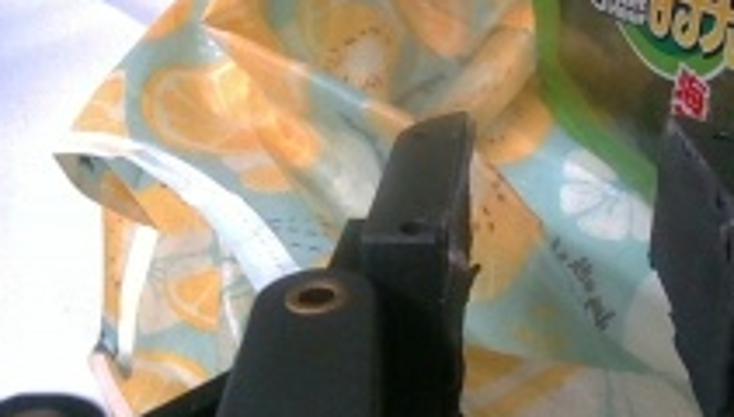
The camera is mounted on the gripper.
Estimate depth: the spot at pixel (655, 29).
It's about 15.9 centimetres away.
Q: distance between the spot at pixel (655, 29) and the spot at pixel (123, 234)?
Estimated: 14.1 centimetres.
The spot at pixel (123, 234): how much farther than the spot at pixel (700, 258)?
About 12.1 centimetres further away.
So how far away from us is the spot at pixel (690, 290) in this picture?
Depth: 8.8 centimetres.
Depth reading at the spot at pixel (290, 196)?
Somewhere near 16.5 centimetres.
